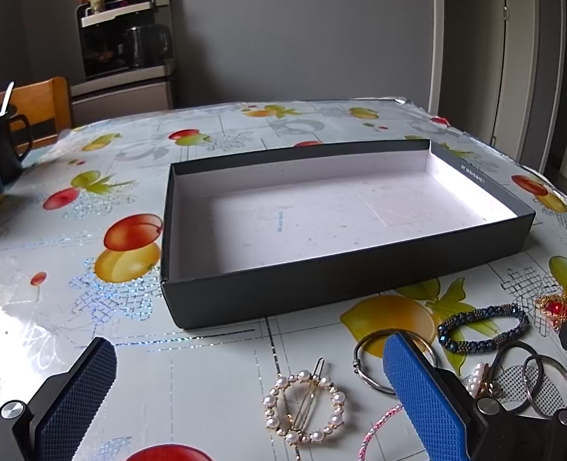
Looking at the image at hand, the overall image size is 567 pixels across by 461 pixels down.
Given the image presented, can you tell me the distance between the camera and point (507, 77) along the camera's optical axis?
1.764 meters

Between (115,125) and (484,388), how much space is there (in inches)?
27.57

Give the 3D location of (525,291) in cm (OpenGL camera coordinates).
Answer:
(19.3, -4.4, -20.8)

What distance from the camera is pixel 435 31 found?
4.469 feet

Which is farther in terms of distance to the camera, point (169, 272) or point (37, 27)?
point (37, 27)

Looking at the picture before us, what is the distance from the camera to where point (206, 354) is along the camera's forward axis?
175 mm

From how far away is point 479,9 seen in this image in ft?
5.341

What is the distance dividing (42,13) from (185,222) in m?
1.519

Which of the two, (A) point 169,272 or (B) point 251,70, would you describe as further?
(B) point 251,70

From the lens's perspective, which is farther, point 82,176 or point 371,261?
point 82,176

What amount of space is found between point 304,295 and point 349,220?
4.28 inches

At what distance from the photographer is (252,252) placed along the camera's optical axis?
0.247 metres

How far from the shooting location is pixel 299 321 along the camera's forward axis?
0.196m

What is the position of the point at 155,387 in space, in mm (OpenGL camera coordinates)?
(-68, -85, -155)

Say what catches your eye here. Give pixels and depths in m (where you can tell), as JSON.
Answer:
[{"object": "black jug", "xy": [2, 143], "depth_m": 0.378}, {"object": "pearl ring hair clip", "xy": [304, 408]}, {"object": "empty black box", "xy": [303, 286], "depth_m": 0.190}, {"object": "wooden chair", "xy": [34, 111], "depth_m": 0.589}, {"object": "dark blue bead bracelet", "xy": [482, 328]}]

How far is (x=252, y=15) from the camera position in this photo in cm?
121.5

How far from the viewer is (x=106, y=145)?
49.4 cm

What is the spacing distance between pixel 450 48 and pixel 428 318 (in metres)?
2.267
